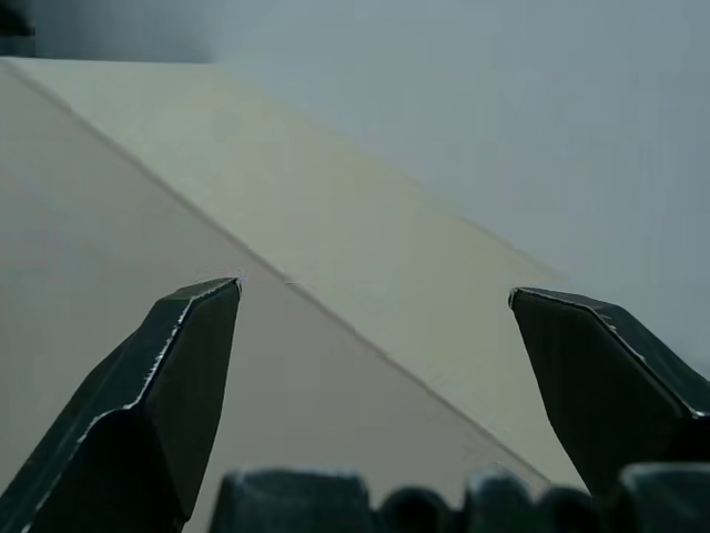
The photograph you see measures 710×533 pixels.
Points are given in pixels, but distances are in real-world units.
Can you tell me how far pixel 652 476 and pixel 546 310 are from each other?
0.133ft

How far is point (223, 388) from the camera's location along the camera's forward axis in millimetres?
90

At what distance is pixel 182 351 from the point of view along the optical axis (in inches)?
2.65

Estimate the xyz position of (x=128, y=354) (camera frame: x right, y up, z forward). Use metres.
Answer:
(-0.032, -0.013, 0.063)

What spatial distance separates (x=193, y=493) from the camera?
70 mm

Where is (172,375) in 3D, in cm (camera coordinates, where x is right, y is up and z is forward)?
(-2.6, -1.6, 6.4)

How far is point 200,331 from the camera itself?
7.5 cm

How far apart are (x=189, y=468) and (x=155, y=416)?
0.049 feet

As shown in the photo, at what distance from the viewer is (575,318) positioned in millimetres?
77

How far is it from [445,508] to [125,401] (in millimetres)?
44

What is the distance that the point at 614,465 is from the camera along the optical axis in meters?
0.067

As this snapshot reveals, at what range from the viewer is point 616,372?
0.219ft

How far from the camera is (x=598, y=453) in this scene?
71 millimetres

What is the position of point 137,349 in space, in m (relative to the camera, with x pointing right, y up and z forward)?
(-0.031, -0.012, 0.065)

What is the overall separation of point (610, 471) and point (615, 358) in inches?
0.71

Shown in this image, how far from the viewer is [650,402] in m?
0.061

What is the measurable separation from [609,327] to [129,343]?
75 millimetres

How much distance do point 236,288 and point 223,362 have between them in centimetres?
1.9
